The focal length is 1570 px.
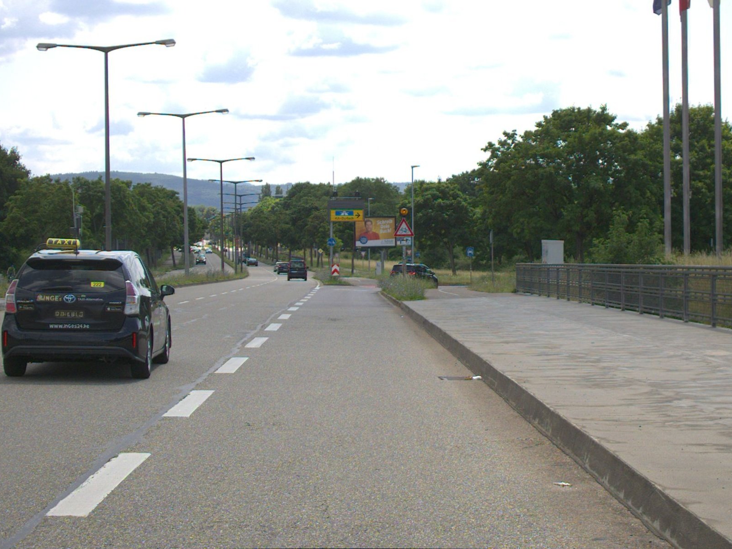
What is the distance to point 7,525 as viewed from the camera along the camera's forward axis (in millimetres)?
8403

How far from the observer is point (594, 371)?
1694 cm

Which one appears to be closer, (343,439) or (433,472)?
(433,472)

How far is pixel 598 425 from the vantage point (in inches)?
465

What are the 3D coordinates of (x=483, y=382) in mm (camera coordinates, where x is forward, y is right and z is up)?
(18405, 1382, -1257)

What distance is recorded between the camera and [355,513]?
9.00 meters

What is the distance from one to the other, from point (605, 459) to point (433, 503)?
195cm

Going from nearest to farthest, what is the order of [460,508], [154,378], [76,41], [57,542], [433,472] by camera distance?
[57,542] < [460,508] < [433,472] < [154,378] < [76,41]

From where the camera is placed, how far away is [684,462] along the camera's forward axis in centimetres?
972

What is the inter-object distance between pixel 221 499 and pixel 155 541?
146 cm

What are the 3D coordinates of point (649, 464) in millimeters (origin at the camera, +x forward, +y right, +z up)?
(9714, 1750, -1166)

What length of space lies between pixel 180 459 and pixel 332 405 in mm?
4288

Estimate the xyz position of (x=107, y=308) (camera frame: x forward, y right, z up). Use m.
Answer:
(17.75, -2.94, -0.39)

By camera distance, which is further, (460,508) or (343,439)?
(343,439)

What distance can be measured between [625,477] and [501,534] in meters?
1.96

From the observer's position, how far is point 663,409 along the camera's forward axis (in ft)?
42.4

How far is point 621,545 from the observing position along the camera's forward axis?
8199 mm

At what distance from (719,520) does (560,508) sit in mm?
1748

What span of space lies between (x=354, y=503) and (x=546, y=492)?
1.30 meters

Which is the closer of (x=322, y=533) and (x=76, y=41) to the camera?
(x=322, y=533)

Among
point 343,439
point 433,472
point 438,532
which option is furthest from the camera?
point 343,439

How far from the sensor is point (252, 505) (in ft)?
30.1

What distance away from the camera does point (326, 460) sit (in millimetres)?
11341
